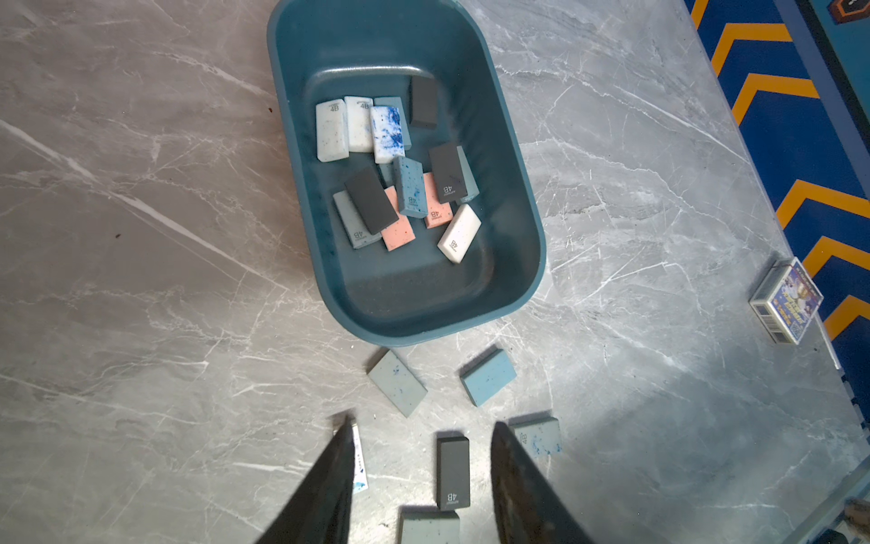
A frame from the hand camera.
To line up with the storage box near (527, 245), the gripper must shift right.
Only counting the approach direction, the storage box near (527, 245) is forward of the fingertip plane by 157 mm.
